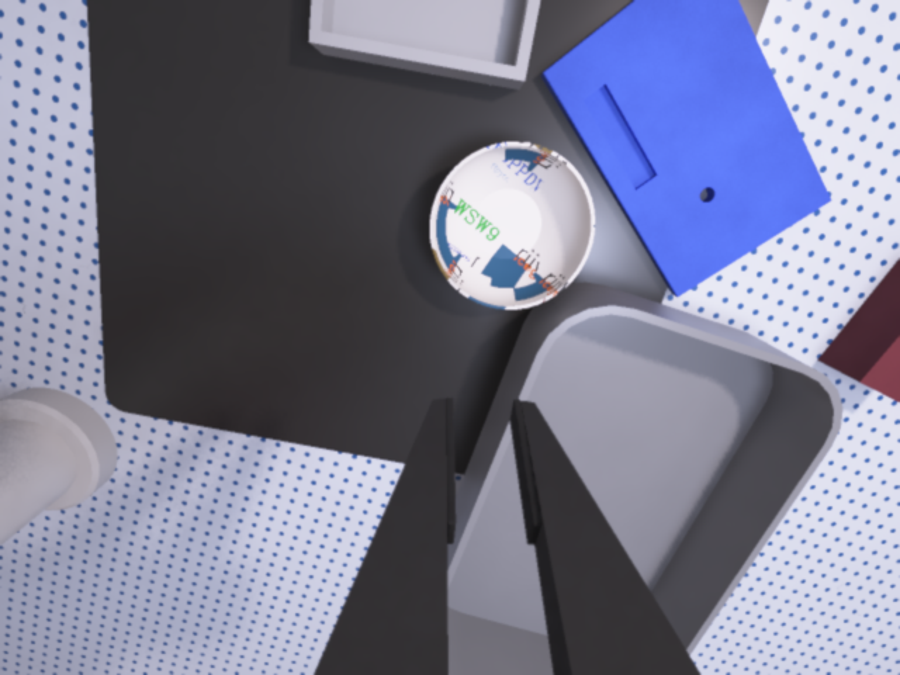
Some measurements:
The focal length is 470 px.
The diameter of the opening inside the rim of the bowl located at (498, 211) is 9 cm.
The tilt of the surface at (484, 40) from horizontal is 0 degrees.
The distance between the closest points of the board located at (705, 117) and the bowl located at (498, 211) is 2 cm.
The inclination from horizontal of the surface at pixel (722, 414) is 0 degrees.
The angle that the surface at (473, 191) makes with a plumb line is 51 degrees.
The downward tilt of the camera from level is 71 degrees.
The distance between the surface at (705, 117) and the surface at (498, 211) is 12 cm.
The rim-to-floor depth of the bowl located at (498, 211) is 3 cm.
